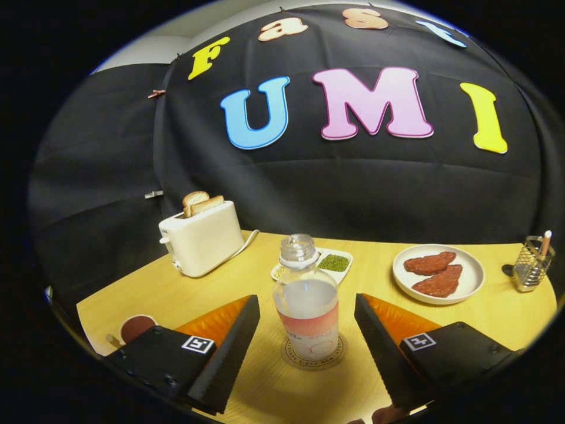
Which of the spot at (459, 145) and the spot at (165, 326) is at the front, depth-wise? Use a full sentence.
Comparing how far the spot at (459, 145) and the spot at (165, 326) are from the camera, the nearer is the spot at (165, 326).
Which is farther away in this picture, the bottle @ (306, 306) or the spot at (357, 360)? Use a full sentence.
Of the bottle @ (306, 306) and the spot at (357, 360), the one with the larger depth is the spot at (357, 360).
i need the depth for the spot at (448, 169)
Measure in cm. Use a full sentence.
Along the camera's viewing axis, the spot at (448, 169) is 38.6 cm out.
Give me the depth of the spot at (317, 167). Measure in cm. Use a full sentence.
The range from the camera to the spot at (317, 167) is 58.1 cm.
